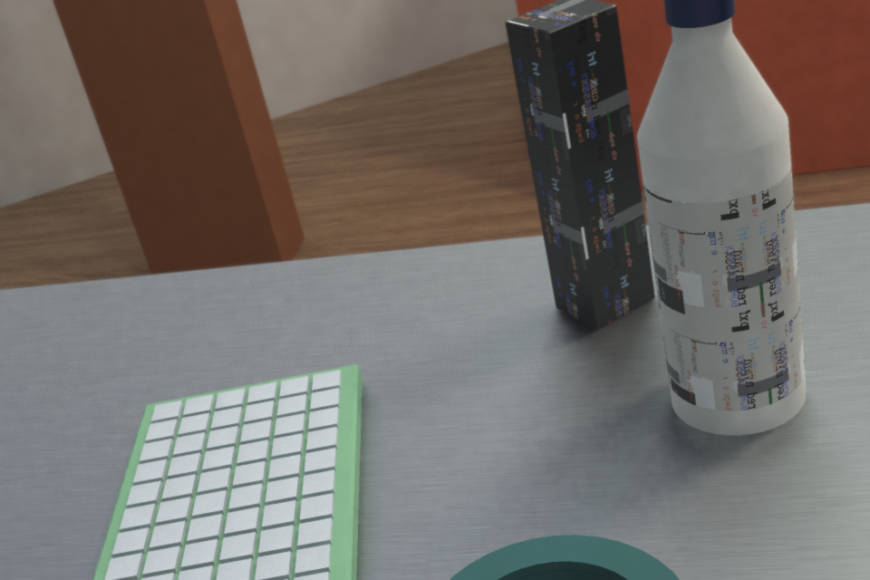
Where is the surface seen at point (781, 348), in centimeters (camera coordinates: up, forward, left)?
(-2.8, 58.6, -16.7)

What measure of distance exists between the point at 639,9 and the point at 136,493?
6.158ft

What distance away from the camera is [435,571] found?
564mm

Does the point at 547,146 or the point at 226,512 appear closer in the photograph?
the point at 226,512

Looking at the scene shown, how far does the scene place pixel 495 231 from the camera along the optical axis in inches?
97.89

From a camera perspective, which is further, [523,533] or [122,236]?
[122,236]

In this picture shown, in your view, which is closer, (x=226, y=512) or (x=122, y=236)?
(x=226, y=512)

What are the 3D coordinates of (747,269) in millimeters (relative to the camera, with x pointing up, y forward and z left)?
(9, 559, -144)

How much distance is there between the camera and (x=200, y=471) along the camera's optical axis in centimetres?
64.8

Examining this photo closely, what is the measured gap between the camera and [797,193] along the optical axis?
2365 mm

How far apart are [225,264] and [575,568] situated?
210.6cm

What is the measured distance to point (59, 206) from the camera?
122.43 inches

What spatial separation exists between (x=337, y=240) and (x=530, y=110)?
6.375 feet

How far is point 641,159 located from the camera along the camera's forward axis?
1.856ft

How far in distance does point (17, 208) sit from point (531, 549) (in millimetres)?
2905

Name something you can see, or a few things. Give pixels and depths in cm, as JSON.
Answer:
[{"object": "bottle", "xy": [722, 229], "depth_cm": 54.9}]

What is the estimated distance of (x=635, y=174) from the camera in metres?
0.693

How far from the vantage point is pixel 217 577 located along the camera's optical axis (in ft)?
1.855
